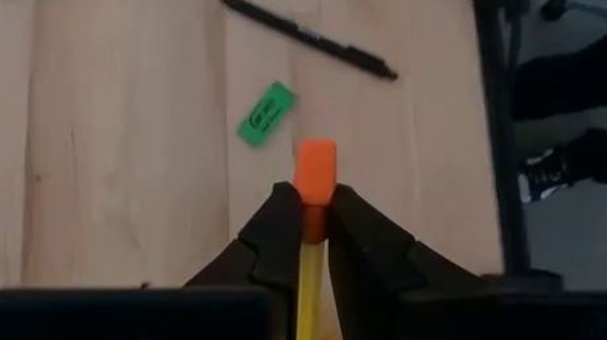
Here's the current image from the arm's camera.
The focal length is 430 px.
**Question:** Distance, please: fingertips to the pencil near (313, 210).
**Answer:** 0.5 in

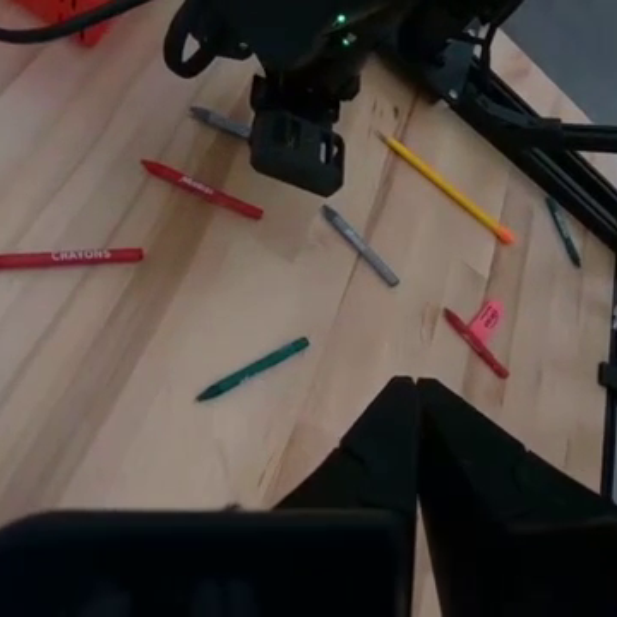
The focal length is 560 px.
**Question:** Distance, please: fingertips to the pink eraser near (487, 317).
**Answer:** 16.7 in

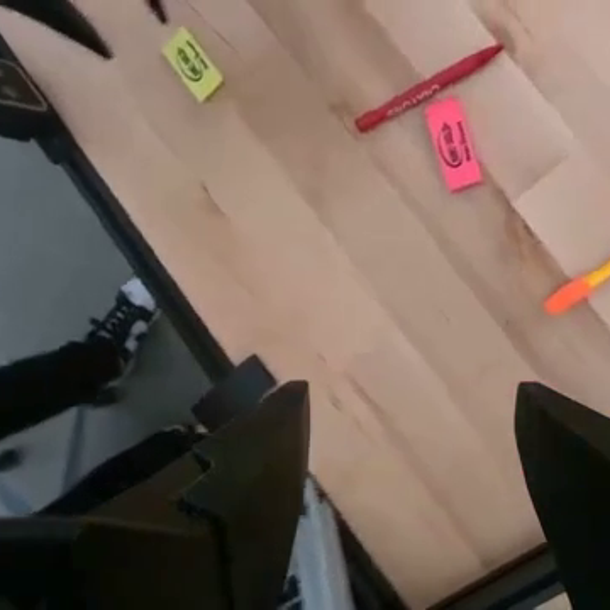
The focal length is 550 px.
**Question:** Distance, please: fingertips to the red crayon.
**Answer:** 9.4 in

